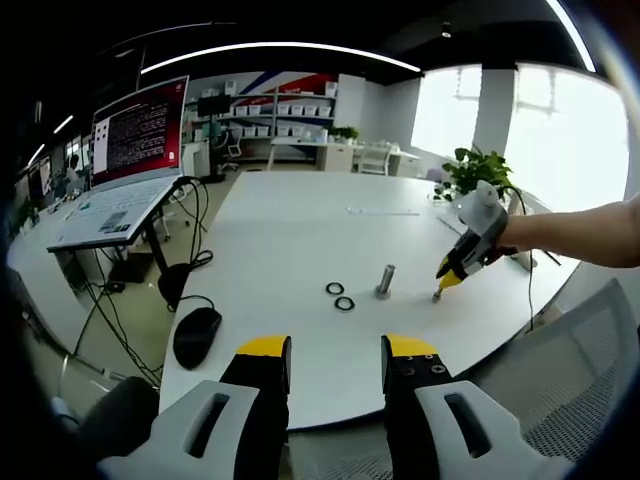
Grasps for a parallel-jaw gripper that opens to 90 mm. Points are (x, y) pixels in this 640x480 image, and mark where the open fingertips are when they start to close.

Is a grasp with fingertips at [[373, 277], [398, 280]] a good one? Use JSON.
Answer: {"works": true}

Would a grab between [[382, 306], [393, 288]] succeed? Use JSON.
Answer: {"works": false, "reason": "misses"}

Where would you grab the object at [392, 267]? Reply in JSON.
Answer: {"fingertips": [[374, 279], [397, 279]]}

